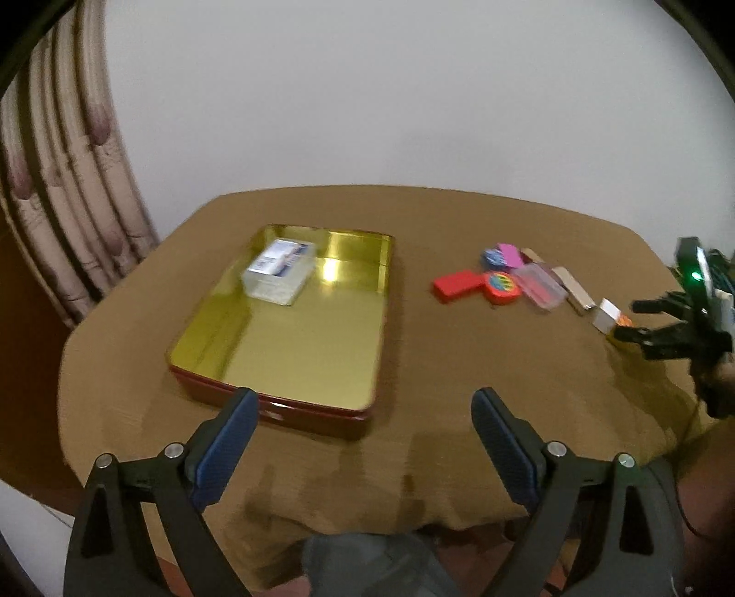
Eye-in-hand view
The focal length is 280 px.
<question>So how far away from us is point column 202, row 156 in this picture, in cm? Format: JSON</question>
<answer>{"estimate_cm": 53.0}</answer>
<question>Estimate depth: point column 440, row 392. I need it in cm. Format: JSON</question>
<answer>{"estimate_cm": 24.7}</answer>
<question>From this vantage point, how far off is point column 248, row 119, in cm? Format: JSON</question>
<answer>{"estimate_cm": 46.7}</answer>
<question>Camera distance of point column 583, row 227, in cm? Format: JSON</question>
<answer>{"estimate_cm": 49.2}</answer>
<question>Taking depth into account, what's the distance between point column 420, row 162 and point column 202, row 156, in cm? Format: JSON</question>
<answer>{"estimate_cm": 51.7}</answer>
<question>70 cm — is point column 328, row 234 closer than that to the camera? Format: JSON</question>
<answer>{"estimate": true}</answer>
